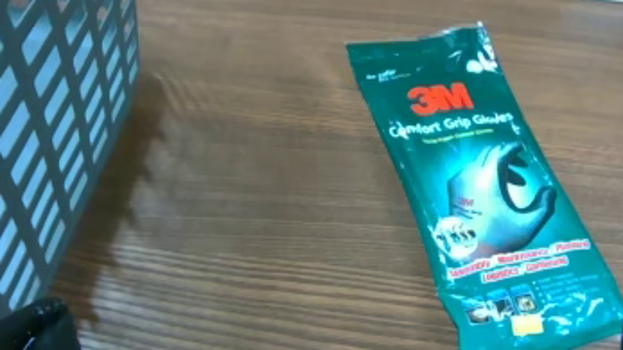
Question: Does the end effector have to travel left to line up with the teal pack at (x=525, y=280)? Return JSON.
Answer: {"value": false}

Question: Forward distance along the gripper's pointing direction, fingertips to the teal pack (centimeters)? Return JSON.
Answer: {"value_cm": 23.9}

